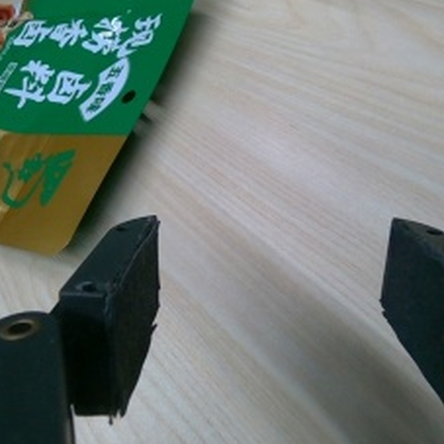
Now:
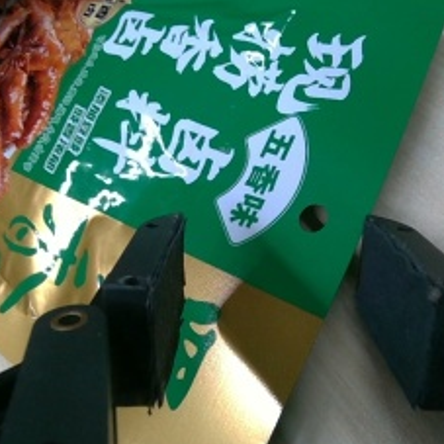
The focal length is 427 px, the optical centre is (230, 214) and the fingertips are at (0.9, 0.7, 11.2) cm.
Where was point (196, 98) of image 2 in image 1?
[71, 59]
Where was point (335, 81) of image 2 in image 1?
[146, 36]
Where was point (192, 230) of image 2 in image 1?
[64, 123]
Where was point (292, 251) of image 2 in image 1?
[116, 113]
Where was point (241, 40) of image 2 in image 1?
[99, 27]
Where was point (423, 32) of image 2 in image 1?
[184, 6]
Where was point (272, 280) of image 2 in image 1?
[104, 129]
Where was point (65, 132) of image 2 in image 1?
out of view
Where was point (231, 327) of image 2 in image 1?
[81, 157]
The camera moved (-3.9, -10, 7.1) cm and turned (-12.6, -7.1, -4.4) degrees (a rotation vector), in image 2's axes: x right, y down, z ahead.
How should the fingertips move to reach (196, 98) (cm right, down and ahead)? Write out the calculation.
Match in image 1: (71, 59)
Lens distortion: small
With the camera's turn undone = (71, 59) rotated by (12.6, 7.1, 4.4) degrees = (131, -61)
Parallax in y = -61 - 98 = -159 px
Pixels from centre = -61 - 214 = -275 px
Depth = (focal length * move down - pixels from centre * move ahead) / parallax = (427 * (-10) - (-275) * 7.1) / (-159) = (-4270 - (-1952.5)) / (-159) = -2317.5 / (-159) = 14.6 cm
Right of the camera = (x - centre x) * depth / focal length = (196 - 230) * 14.6 / 427 = -1.2 cm
Down from the camera = (y - centre y) * depth / focal length = (98 - 214) * 14.6 / 427 = -4.0 cm
From the fingertips = (right, down, depth) - fingertips = (-1.2, -4.0, 14.6) - (0.9, 0.7, 11.2) = (-2.1, -4.7, 3.4) cm
Between the fingers? no
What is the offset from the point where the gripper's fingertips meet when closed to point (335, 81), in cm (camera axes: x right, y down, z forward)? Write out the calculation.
Match in image 1: (146, 36)
Lens distortion: small
With the camera's turn undone = (146, 36) rotated by (12.6, 7.1, 4.4) degrees = (212, -88)
Parallax in y = -88 - 81 = -169 px
Pixels from centre = -88 - 214 = -302 px
Depth = (focal length * move down - pixels from centre * move ahead) / parallax = (427 * (-10) - (-302) * 7.1) / (-169) = (-4270 - (-2144.2)) / (-169) = -2125.8 / (-169) = 12.6 cm
Right of the camera = (x - centre x) * depth / focal length = (335 - 230) * 12.6 / 427 = 3.1 cm
Down from the camera = (y - centre y) * depth / focal length = (81 - 214) * 12.6 / 427 = -3.9 cm
From the fingertips = (right, down, depth) - fingertips = (3.1, -3.9, 12.6) - (0.9, 0.7, 11.2) = (2.2, -4.6, 1.4) cm
Between the fingers? no
